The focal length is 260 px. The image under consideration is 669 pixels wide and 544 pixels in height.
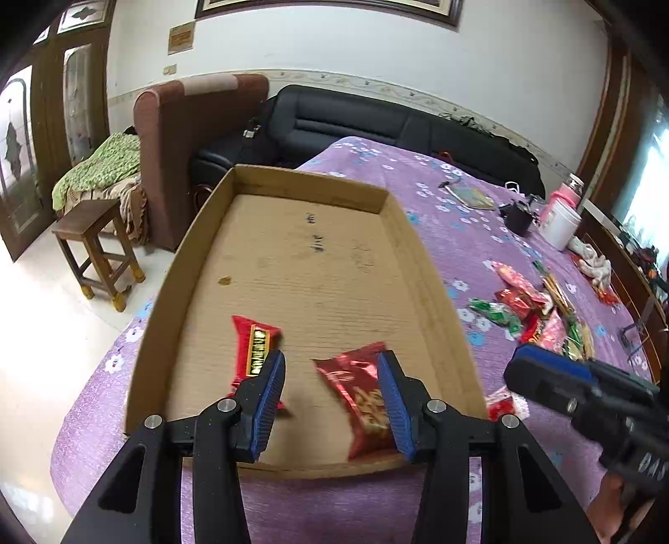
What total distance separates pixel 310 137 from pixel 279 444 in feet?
4.947

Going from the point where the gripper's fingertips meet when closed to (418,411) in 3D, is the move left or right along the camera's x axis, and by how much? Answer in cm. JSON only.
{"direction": "right", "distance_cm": 2.9}

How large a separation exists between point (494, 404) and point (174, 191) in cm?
137.6

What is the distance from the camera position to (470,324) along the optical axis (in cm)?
22.7

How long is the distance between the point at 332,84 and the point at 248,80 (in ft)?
1.801

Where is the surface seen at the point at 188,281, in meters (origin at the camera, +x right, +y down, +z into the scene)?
(-0.110, -0.006, 0.177)

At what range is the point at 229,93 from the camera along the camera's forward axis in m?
1.025

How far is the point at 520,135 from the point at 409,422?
6.542ft

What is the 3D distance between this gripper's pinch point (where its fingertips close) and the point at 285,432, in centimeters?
5.6

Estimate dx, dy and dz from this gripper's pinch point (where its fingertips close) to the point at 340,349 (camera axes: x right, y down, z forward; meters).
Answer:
(0.008, 0.008, 0.048)

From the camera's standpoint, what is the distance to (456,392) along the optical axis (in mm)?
158

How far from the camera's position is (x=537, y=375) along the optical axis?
0.270ft

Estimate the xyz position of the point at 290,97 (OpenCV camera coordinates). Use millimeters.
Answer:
(-244, -1156, 1229)

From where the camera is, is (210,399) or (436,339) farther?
(436,339)

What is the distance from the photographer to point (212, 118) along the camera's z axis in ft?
3.315

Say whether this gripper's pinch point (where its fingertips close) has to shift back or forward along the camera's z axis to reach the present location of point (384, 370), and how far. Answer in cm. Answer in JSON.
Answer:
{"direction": "back", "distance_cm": 2.6}

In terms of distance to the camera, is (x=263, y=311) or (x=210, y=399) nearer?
(x=210, y=399)

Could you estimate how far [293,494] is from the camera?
0.108m

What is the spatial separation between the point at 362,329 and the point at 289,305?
59mm

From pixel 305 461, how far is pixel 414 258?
0.201 metres

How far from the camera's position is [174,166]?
953 millimetres

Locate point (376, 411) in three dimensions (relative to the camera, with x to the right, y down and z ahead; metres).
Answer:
(0.026, 0.068, 0.131)

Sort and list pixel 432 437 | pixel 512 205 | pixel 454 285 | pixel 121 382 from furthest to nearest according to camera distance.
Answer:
1. pixel 512 205
2. pixel 454 285
3. pixel 121 382
4. pixel 432 437

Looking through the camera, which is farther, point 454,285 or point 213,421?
point 454,285

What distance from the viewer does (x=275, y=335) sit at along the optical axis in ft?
0.540

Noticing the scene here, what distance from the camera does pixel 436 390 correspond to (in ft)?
0.561

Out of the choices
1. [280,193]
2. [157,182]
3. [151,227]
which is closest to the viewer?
[280,193]
